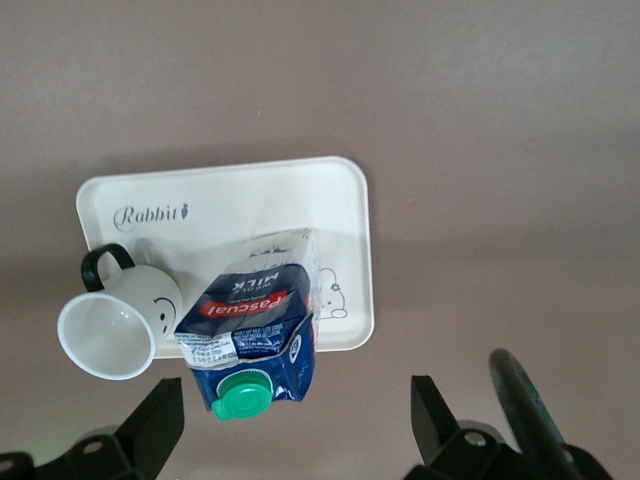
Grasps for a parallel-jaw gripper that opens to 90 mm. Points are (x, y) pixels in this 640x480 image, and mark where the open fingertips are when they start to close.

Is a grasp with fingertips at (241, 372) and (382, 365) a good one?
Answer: No

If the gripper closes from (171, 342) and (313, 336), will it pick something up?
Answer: Yes

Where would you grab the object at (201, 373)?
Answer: [[180, 364], [316, 360]]

